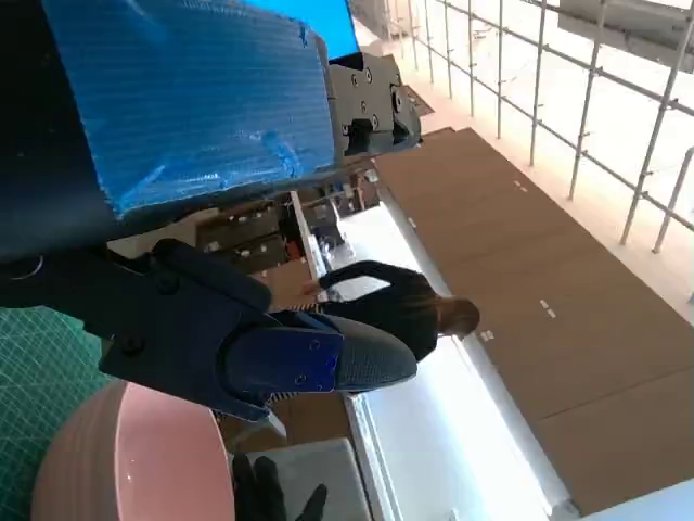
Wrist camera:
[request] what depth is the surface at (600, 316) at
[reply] 6.9 ft
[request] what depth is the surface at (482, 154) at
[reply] 11.1 ft
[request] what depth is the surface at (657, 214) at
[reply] 9.4 ft
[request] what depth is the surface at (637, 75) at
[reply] 9.0 ft
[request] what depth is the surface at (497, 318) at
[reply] 7.3 ft
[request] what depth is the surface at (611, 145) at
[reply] 10.0 ft
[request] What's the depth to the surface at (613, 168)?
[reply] 10.0 ft
